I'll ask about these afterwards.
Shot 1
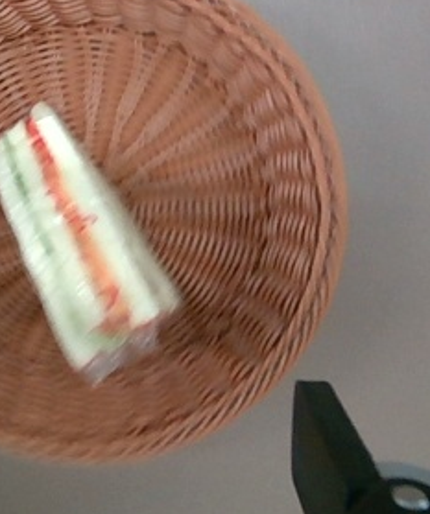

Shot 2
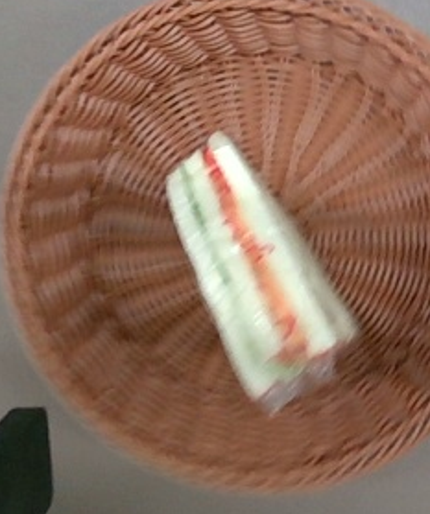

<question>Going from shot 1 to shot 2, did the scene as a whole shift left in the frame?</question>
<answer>No.</answer>
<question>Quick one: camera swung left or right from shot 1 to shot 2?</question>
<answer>Left.</answer>
